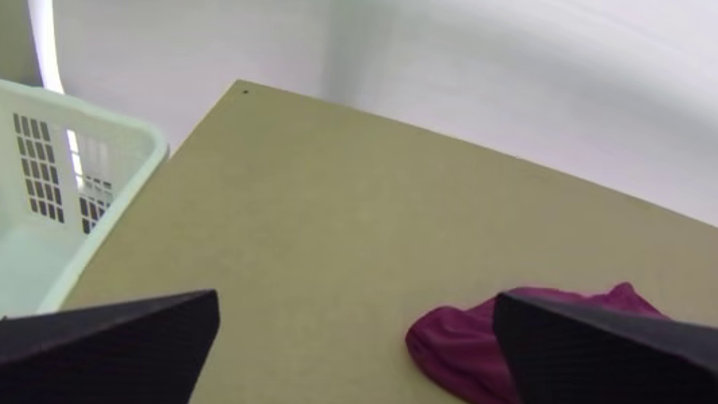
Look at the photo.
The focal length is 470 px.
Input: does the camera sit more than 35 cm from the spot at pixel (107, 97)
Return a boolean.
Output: True
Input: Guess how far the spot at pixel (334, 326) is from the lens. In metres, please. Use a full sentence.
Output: In camera coordinates, the spot at pixel (334, 326) has a depth of 0.382 m.
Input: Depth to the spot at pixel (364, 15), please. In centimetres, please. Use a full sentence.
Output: The estimated depth of the spot at pixel (364, 15) from the camera is 57.0 cm.
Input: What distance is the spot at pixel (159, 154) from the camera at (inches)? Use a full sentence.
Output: In this image, the depth of the spot at pixel (159, 154) is roughly 19.5 in.
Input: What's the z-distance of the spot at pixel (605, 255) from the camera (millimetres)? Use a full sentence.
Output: Relative to the camera, the spot at pixel (605, 255) sits at a depth of 499 mm.
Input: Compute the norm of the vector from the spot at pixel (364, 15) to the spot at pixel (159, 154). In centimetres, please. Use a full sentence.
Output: The distance from the spot at pixel (364, 15) to the spot at pixel (159, 154) is 31.1 cm.
